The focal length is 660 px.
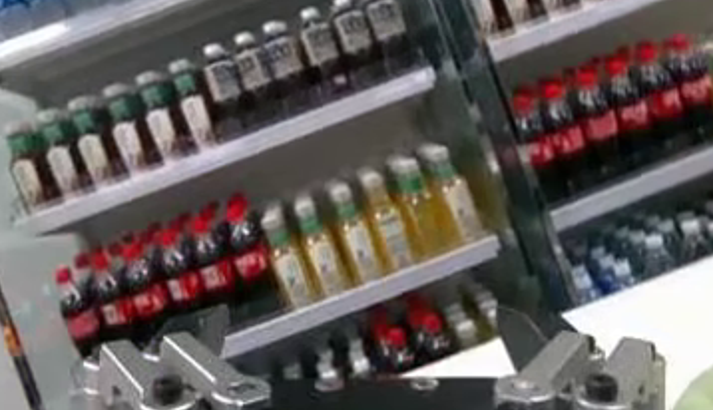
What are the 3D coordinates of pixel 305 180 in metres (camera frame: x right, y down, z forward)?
(-0.127, -0.063, 1.602)

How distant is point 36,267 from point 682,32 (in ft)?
5.407

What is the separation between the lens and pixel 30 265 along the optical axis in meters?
1.288

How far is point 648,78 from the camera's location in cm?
137.1

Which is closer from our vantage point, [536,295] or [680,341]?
[680,341]

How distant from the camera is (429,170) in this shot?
4.458 ft

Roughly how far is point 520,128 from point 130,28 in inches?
33.91

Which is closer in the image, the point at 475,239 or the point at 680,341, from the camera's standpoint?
the point at 680,341

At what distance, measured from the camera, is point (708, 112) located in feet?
4.539

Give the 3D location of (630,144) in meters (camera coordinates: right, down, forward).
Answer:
(0.568, -0.128, 1.377)

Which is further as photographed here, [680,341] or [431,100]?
[431,100]

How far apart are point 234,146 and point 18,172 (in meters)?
0.444

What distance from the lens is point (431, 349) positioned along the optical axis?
4.413ft

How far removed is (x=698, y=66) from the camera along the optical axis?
4.490ft

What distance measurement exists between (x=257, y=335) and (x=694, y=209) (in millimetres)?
1024

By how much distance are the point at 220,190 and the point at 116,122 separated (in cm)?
36.5

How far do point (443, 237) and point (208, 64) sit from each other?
1.956 ft

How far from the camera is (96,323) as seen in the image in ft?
4.280

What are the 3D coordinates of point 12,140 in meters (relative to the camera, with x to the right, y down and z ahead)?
(-0.699, -0.131, 1.284)

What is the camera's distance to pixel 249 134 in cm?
129.4

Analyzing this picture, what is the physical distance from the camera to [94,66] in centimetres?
153.6
